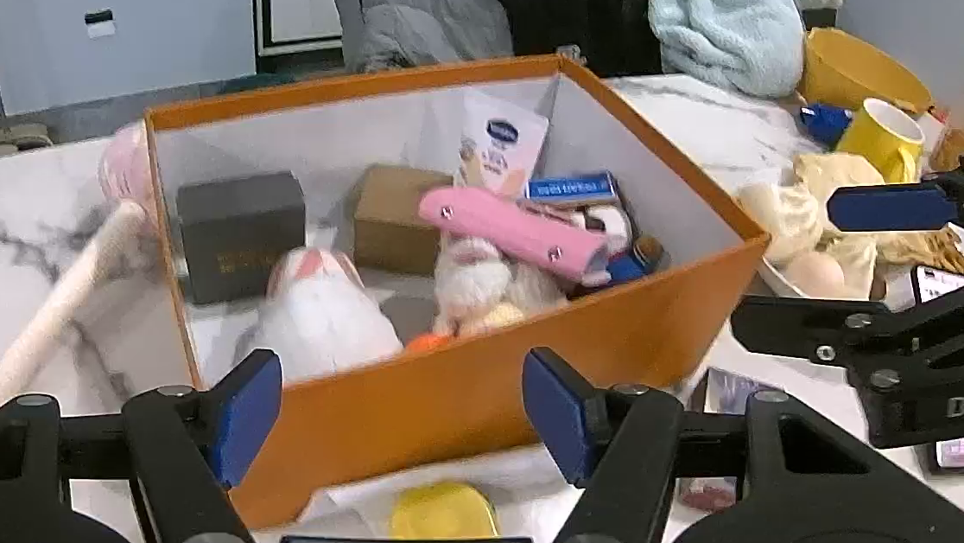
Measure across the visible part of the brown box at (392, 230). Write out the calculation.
True size ≈ 7.3 cm
Endpoints: (384, 271), (406, 166)
Size in the image = √((406 - 384)² + (271 - 166)²) = 107 px
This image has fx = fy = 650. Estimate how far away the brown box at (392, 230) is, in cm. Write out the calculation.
Depth = focal length · true size / size in the image = 650 · 7.3 / 107 = 44.3 cm
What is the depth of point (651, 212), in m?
0.398
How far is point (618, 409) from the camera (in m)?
0.105
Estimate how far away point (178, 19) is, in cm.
177.9
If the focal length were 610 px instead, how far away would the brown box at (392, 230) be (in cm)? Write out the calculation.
Depth = focal length · true size / size in the image = 610 · 7.3 / 107 = 41.6 cm
